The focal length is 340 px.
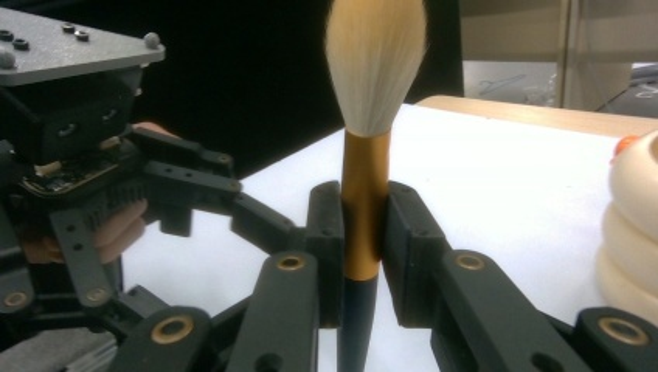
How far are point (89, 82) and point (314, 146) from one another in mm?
409

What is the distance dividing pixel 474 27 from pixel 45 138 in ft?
6.59

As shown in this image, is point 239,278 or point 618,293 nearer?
point 618,293

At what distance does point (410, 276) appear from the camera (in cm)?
7.7

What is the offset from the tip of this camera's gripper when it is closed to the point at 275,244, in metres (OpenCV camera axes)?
(-0.036, 0.024, 0.062)

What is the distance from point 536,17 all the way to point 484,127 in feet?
4.71

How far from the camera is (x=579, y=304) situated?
0.705ft

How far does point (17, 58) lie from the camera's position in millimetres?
124

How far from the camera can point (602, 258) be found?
0.21m

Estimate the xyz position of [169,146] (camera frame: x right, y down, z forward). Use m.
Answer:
(-0.087, -0.022, 0.184)

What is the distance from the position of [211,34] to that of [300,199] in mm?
504

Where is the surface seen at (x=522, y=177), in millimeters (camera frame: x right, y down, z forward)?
(196, -9, 340)

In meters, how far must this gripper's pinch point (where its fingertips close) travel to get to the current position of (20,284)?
0.12

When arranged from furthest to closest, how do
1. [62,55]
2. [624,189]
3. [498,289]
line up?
1. [624,189]
2. [62,55]
3. [498,289]

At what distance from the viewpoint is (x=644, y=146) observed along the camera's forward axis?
0.17 metres

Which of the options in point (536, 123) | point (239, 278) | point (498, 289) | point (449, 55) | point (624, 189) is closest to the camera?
point (498, 289)

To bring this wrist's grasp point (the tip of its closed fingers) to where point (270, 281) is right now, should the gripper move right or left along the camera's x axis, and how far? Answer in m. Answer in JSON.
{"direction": "left", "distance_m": 0.020}

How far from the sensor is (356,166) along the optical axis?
0.297 ft

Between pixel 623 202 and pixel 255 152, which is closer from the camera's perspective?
pixel 623 202

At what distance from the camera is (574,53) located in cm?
143.4

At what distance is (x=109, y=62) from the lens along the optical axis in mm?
141

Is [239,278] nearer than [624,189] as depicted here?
No

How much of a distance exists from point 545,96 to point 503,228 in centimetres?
204.5

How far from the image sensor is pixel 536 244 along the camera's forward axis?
0.868 feet

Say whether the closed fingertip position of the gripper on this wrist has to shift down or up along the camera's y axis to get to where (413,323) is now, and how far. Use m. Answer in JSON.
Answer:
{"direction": "down", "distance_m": 0.026}

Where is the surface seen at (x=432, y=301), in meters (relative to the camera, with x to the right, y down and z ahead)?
(0.024, 0.027, 0.077)

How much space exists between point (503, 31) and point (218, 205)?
1.89 metres
